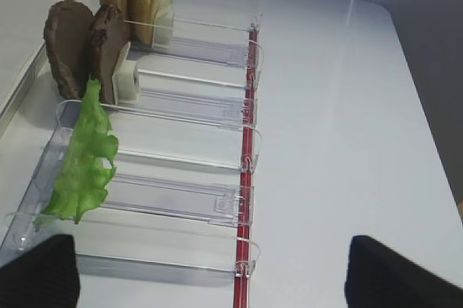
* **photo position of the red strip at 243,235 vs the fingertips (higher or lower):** higher
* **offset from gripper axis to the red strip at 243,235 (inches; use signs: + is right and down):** (+1.0, +3.5)
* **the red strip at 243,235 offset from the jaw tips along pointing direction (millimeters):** 180
